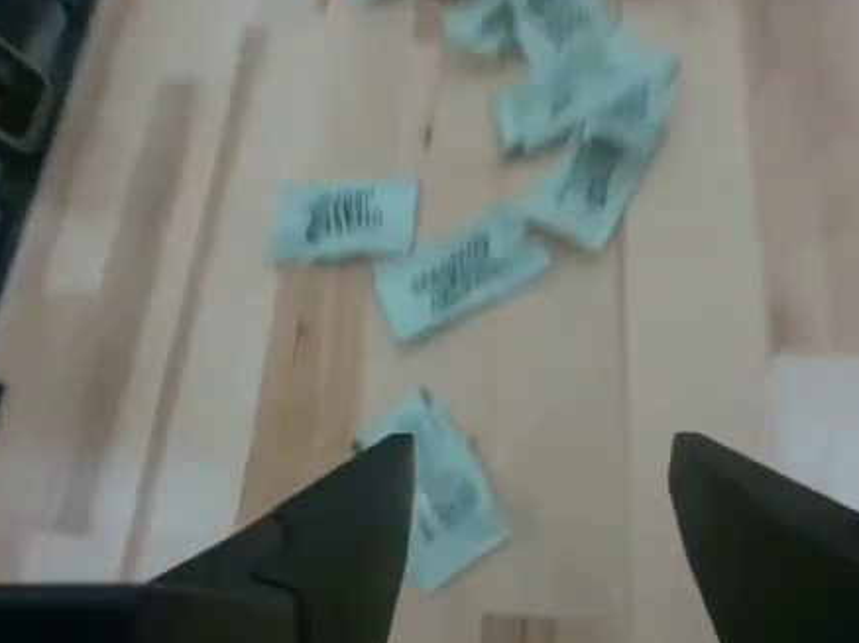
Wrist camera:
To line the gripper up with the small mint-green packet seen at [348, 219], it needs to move 6.3 cm to the left.
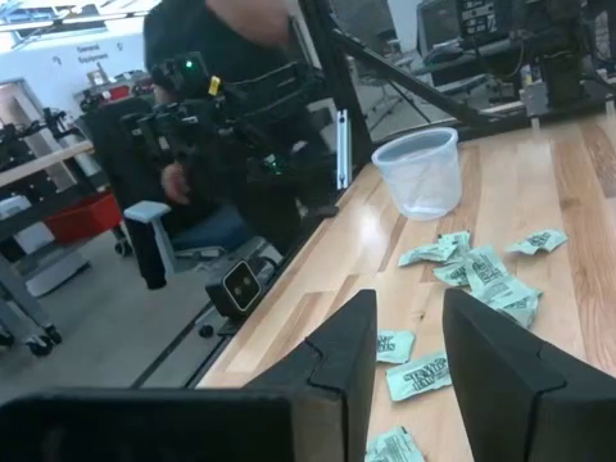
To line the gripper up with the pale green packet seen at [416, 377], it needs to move 2.1 cm to the right.
